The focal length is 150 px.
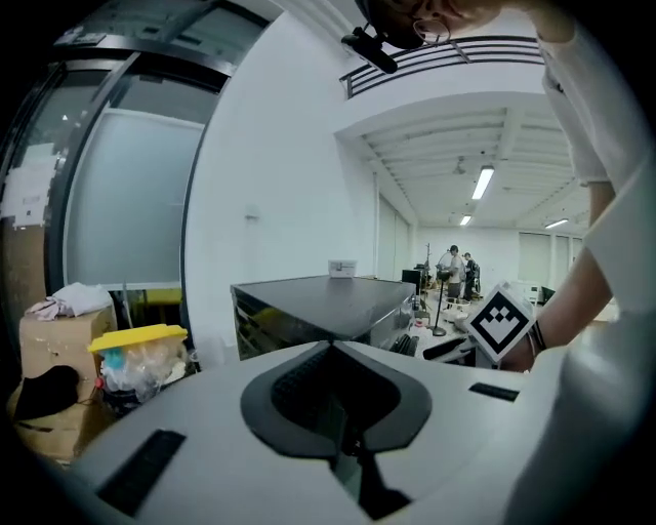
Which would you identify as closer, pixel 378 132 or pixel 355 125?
pixel 355 125

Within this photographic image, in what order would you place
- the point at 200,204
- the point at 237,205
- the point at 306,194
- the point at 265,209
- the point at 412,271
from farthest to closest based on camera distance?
the point at 412,271
the point at 306,194
the point at 265,209
the point at 237,205
the point at 200,204

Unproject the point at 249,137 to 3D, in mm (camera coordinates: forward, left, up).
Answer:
(814, 525, 863)

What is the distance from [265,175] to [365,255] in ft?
5.42

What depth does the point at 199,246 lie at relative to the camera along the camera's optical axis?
696 mm

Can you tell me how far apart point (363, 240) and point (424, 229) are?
3.92 metres

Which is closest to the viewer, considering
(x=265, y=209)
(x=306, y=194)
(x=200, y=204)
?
(x=200, y=204)

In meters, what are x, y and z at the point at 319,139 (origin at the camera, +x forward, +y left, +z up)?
(1.302, 0.074, 1.248)

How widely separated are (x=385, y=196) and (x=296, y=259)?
2.73 metres

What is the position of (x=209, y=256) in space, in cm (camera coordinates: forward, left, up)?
(74.5, 65.5, 4.2)

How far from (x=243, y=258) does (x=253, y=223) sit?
24.3 cm

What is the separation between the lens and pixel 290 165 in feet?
3.61

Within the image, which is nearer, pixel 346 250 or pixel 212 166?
pixel 212 166

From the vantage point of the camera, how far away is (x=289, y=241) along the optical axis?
117.1 cm

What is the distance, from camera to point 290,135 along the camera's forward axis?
1053 millimetres

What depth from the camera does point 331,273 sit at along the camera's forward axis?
0.79 meters

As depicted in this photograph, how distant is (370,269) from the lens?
7.738ft

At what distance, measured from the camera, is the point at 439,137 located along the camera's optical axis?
1427mm

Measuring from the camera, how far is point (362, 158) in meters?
1.97

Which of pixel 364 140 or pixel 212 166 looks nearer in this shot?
pixel 212 166

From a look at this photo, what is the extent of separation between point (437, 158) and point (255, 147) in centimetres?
256.2

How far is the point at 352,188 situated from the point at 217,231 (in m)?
1.59

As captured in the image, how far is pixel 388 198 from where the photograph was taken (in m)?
3.14
